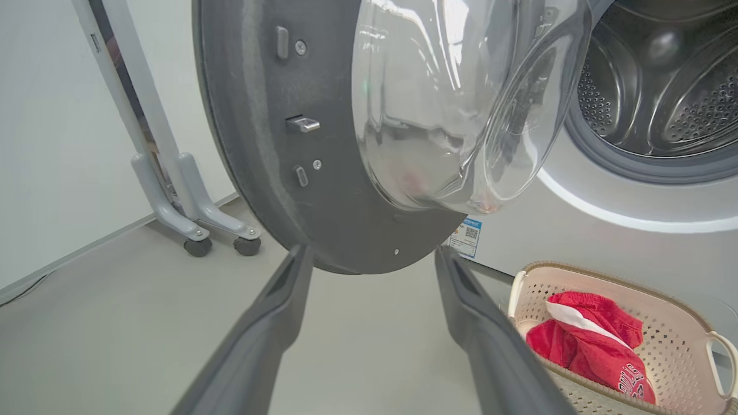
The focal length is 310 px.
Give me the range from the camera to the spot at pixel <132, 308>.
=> ~66 centimetres
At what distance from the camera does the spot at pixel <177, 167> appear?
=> ~77 centimetres
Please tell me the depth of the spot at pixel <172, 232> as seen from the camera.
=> ~88 centimetres
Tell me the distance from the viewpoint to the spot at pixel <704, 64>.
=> ~50 centimetres
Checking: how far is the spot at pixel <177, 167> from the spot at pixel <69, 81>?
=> ~27 centimetres
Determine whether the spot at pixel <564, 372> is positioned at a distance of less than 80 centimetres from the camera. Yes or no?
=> yes
